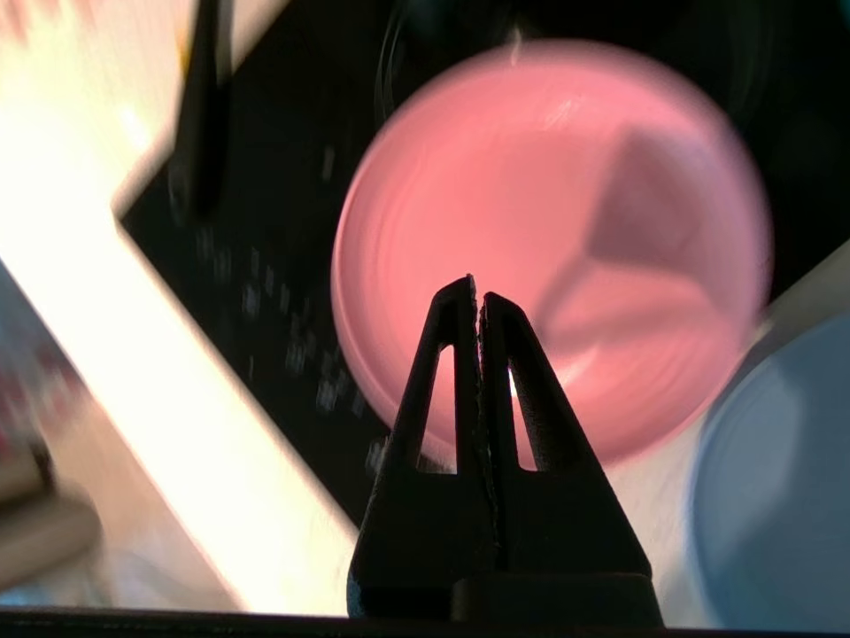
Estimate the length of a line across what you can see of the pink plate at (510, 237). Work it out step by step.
True span: about 20.2 cm
Edge pixels: (342, 208), (768, 283)
Apparent span = sqrt((768 - 342)^2 + (283 - 208)^2) = 433 px
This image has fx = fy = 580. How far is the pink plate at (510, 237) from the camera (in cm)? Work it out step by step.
Distance = focal length * true span / apparent span = 580 * 20.2 / 433 = 27.1 cm
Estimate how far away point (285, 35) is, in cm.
33.9
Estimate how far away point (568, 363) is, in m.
0.28
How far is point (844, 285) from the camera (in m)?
0.25
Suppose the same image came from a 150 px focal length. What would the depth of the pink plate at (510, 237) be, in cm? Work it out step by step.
Distance = focal length * true span / apparent span = 150 * 20.2 / 433 = 7.0 cm
